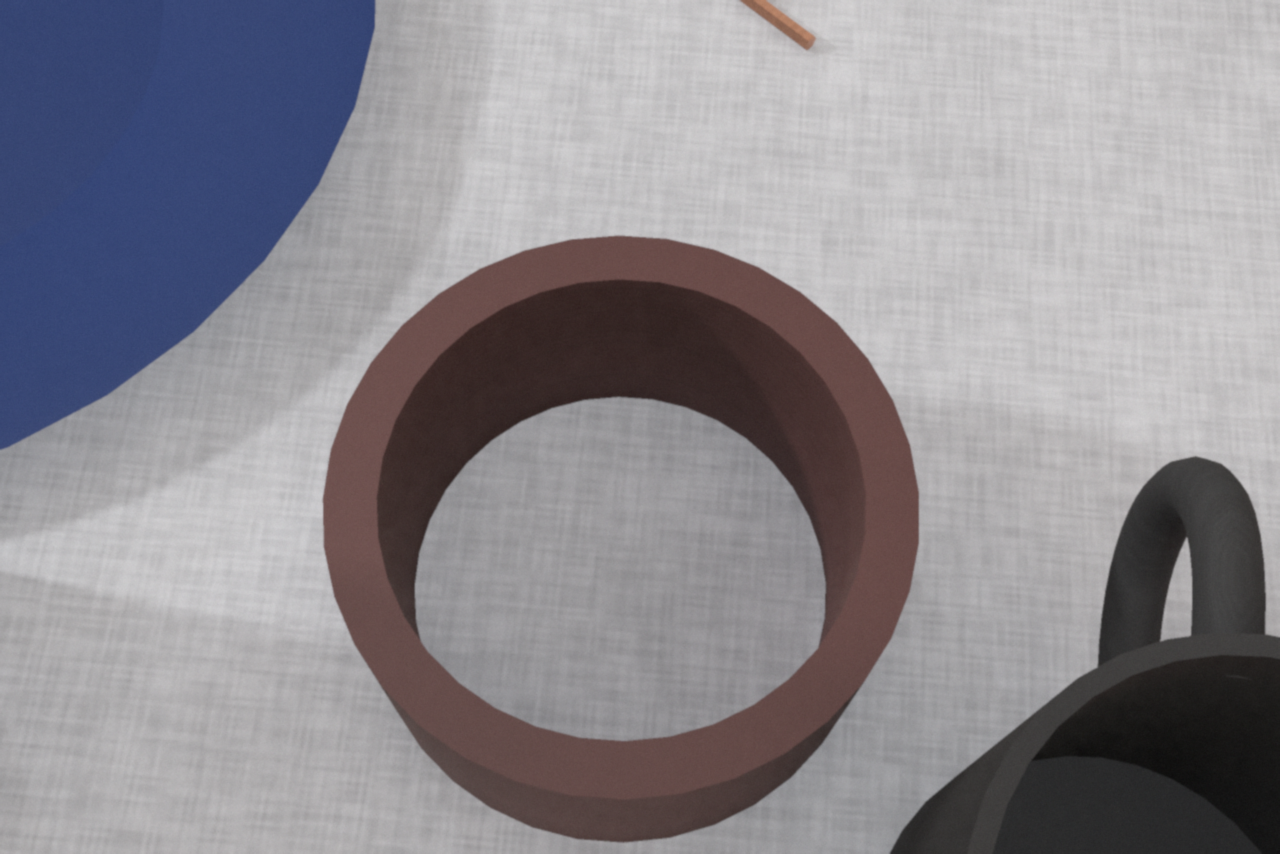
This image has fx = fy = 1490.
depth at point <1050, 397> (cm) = 29.2
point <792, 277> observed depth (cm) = 30.1
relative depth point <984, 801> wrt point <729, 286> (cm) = -5.9
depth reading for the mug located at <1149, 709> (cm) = 22.5
